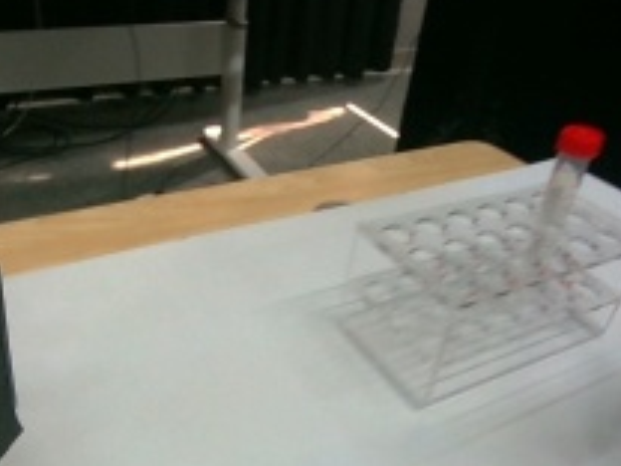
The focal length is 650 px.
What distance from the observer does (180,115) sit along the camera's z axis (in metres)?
2.19

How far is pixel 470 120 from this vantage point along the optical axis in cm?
162.0

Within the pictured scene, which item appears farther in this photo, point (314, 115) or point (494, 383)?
point (314, 115)

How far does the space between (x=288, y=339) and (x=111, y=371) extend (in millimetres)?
102

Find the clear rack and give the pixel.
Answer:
(491, 291)

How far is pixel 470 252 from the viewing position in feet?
1.17

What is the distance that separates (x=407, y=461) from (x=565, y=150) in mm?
187

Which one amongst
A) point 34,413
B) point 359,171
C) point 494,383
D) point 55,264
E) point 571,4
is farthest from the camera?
point 571,4

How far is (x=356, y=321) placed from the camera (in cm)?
40.0

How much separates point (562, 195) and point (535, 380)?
0.11 meters

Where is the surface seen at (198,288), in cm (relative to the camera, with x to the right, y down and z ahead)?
(-7.2, 3.5, 40.9)

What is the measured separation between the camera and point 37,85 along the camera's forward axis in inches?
64.75

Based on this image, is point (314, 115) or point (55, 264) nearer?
point (55, 264)

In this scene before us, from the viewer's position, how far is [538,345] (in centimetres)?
40.6

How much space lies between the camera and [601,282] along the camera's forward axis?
0.43 m

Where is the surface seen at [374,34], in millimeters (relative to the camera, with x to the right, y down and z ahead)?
(252, -791, 2665)

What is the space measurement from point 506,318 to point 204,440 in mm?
197

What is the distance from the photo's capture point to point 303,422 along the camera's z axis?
0.33 m
